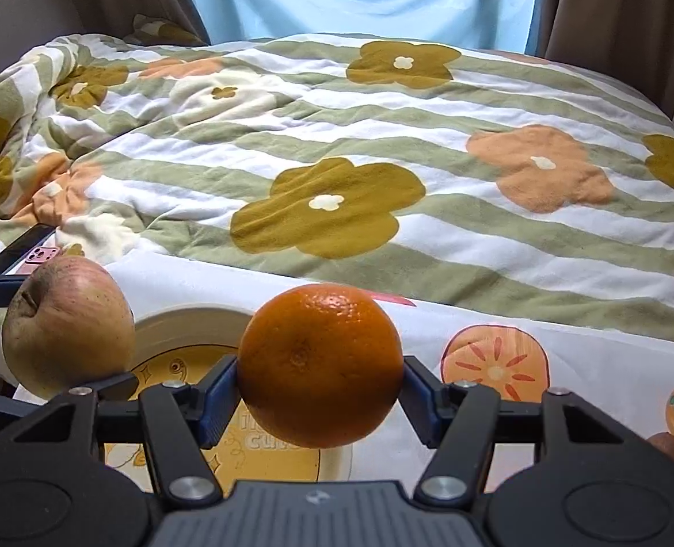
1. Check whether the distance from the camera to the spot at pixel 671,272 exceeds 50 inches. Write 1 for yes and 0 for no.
0
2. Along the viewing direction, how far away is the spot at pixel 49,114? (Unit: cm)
81.7 centimetres
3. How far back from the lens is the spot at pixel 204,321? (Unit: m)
0.288 metres
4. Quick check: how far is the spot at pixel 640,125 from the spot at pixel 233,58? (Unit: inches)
41.7 inches
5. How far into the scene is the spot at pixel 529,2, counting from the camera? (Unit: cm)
111.0 centimetres
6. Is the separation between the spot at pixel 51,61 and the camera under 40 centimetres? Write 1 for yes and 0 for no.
0
